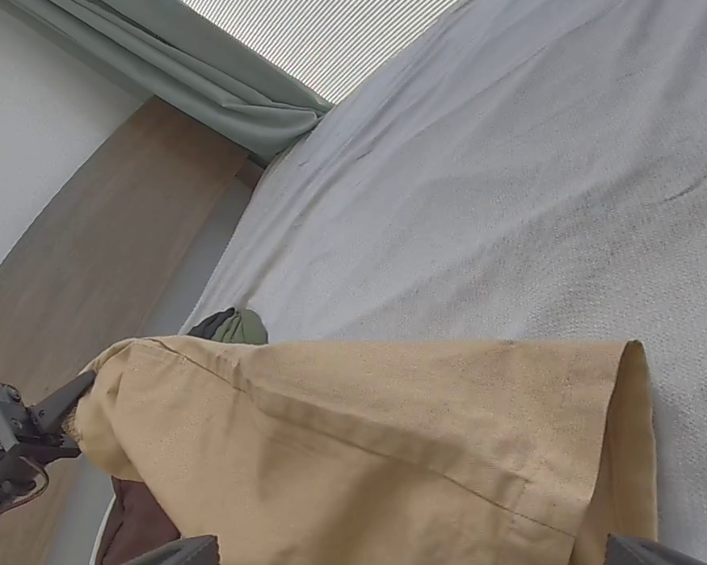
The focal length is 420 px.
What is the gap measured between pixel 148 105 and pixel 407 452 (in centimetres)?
150.7

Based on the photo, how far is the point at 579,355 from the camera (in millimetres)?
142

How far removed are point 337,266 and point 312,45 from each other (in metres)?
1.03

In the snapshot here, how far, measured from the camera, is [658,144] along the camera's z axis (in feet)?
0.67

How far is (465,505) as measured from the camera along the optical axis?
4.69 inches

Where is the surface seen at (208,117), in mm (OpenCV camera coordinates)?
(-458, -519, 1273)

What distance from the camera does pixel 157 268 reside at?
3.698ft

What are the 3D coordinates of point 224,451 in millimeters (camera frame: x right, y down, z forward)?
(-71, 88, 211)

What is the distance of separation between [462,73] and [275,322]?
1.396 ft

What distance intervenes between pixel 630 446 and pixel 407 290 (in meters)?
0.23

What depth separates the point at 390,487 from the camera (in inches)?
5.60

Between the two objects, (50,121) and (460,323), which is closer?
(460,323)

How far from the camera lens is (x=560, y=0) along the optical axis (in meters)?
0.45

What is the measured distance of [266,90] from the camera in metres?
1.26

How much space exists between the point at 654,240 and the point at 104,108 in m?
1.57

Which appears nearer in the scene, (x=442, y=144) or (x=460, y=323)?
(x=460, y=323)

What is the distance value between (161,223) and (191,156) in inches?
10.96

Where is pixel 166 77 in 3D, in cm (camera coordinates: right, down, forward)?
(-58.8, -63.8, 121.0)

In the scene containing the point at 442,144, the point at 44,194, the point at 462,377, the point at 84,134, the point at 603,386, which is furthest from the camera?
the point at 84,134

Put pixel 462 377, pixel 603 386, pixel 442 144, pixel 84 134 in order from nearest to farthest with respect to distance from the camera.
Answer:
pixel 603 386
pixel 462 377
pixel 442 144
pixel 84 134

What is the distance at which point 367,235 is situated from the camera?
1.508 ft

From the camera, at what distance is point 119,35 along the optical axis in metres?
1.11

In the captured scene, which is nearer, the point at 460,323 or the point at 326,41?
the point at 460,323
